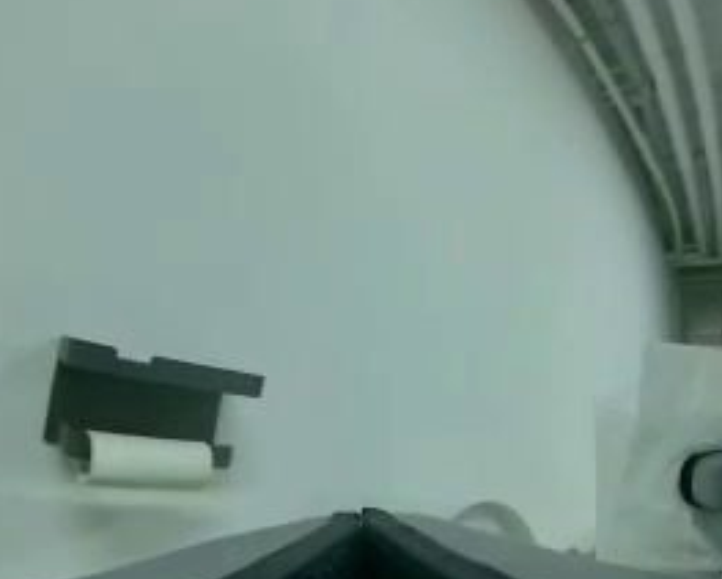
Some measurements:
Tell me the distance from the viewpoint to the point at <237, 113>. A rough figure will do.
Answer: 50 cm.
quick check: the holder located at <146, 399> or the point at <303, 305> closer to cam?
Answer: The holder located at <146, 399>.
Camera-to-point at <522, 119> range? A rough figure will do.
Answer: 113 cm.
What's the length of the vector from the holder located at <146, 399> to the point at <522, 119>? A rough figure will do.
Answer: 119 cm.
